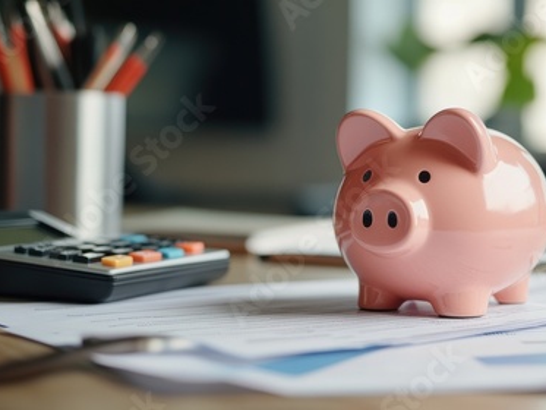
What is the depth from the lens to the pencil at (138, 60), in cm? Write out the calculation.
Edge pixels: (160, 33), (116, 92)
Real size parallel to the image plane ~ 5.9 cm
Size in pixels = sqrt((160 - 116)**2 + (92 - 33)**2) = 74 px
Focal length ~ 1610 px
Distance = focal length * real size / size in pixels = 1610 * 5.9 / 74 = 128.4 cm
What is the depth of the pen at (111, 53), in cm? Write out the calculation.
Edge pixels: (135, 25), (91, 90)
Real size parallel to the image plane ~ 6.1 cm
Size in pixels = sqrt((135 - 91)**2 + (90 - 25)**2) = 78 px
Distance = focal length * real size / size in pixels = 1610 * 6.1 / 78 = 125.9 cm
